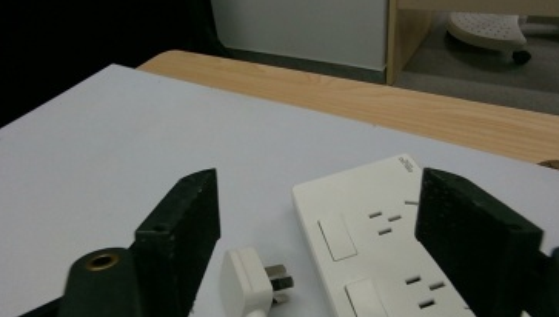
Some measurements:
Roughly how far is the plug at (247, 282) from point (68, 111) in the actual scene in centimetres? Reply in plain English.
They're about 37.1 cm apart.
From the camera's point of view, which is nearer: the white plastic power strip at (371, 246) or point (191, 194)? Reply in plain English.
Point (191, 194) is closer.
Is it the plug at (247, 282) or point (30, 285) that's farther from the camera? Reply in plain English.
Probably point (30, 285).
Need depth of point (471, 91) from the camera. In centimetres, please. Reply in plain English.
135.5 cm from the camera.
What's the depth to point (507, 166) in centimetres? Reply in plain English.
The depth is 23.6 cm.
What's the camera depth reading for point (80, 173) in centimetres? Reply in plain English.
Roughly 31.8 cm.
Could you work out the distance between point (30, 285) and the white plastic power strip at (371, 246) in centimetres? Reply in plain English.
Around 23.0 cm.
